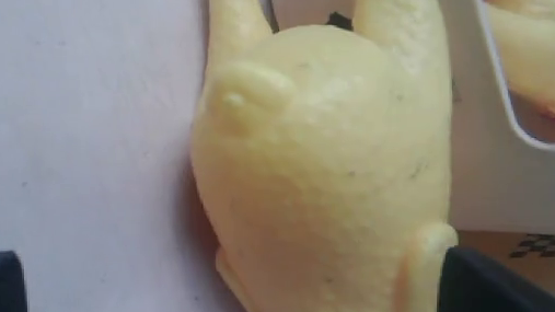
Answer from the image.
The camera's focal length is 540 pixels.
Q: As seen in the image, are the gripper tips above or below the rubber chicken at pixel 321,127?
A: below
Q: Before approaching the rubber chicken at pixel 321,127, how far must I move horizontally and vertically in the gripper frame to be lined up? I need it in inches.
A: 1.0 in to the right, 1.0 in up
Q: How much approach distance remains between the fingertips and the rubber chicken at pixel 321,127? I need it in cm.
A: 3.5 cm
